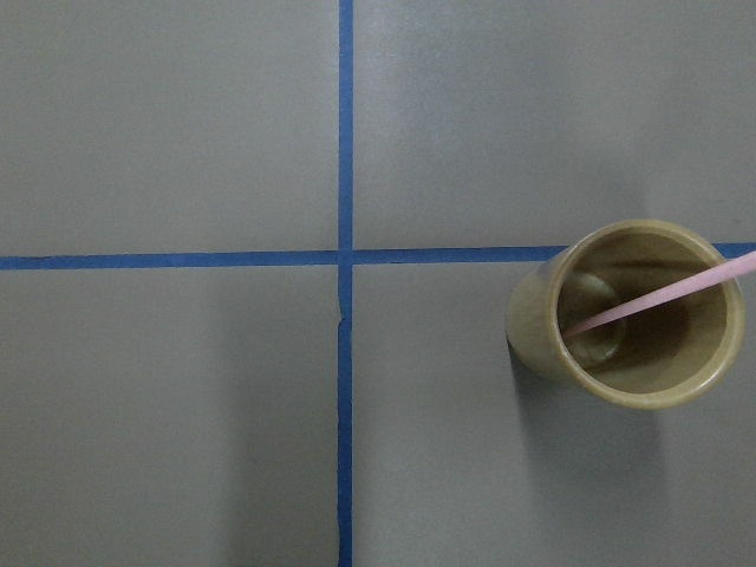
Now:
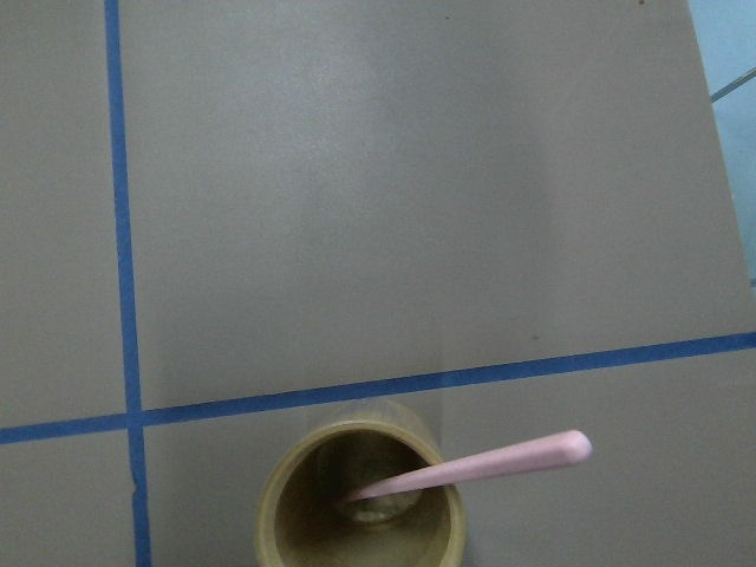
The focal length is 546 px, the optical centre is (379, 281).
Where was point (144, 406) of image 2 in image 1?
[355, 247]
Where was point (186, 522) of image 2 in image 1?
[386, 353]
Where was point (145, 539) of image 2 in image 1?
[348, 364]
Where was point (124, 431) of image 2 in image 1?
[335, 266]
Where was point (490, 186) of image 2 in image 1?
[707, 73]
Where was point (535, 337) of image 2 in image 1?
[738, 221]
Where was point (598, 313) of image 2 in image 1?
out of view
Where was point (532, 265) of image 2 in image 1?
[741, 152]
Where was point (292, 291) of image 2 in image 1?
[503, 154]
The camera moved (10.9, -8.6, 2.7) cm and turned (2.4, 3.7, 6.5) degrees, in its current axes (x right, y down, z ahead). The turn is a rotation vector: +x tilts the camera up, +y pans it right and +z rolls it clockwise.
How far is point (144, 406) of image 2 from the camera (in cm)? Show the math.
Same point in image 1: (355, 247)
Lens distortion: small
With the camera's turn undone = (355, 247) rotated by (-2.4, -3.7, -6.5) degrees = (317, 275)
Shift in x = 317 - 144 = 173 px
Pixels from centre = 317 - 379 = -62 px
Depth = (focal length * move right - pixels from centre * move ahead) / shift = (546 * 10.9 - (-62) * 2.7) / 173 = (5951.4 - (-167.4)) / 173 = 6118.8 / 173 = 35.4 cm
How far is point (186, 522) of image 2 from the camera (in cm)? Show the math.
Same point in image 1: (386, 353)
Lens distortion: small
With the camera's turn undone = (386, 353) rotated by (-2.4, -3.7, -6.5) degrees = (360, 377)
Shift in x = 360 - 186 = 174 px
Pixels from centre = 360 - 379 = -19 px
Depth = (focal length * move right - pixels from centre * move ahead) / shift = (546 * 10.9 - (-19) * 2.7) / 174 = (5951.4 - (-51.3)) / 174 = 6002.7 / 174 = 34.5 cm
